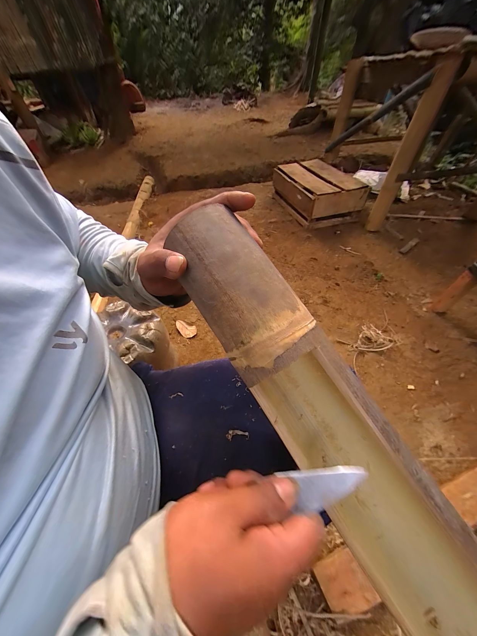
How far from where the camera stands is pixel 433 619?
0.574ft

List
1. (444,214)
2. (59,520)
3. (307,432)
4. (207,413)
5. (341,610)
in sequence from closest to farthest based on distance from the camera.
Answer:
(59,520), (307,432), (207,413), (341,610), (444,214)

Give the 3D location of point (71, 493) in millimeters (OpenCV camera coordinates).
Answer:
(-125, 133, 159)

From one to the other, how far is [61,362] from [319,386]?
0.221 m

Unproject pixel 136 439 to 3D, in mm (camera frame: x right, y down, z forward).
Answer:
(-107, 128, 225)

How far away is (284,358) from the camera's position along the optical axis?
159 mm

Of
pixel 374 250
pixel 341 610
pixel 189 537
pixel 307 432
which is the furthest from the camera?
pixel 374 250

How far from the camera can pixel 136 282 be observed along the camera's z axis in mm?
252

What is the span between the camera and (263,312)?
0.547ft

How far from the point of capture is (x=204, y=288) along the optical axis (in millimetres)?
183

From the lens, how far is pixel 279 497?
157 millimetres

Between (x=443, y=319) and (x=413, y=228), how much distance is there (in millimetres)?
724

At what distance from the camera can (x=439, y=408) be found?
680mm

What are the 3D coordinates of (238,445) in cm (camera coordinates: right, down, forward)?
(0.0, 13.4, 22.6)

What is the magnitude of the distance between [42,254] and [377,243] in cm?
146.1

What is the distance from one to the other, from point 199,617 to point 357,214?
166.8 cm

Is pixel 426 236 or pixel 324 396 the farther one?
pixel 426 236

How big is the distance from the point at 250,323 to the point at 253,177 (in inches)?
96.18

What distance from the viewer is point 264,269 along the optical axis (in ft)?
0.587

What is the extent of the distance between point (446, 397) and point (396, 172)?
1.065 metres

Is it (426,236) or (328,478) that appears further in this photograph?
(426,236)

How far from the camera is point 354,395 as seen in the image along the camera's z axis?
159 mm

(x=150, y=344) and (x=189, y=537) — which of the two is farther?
(x=150, y=344)
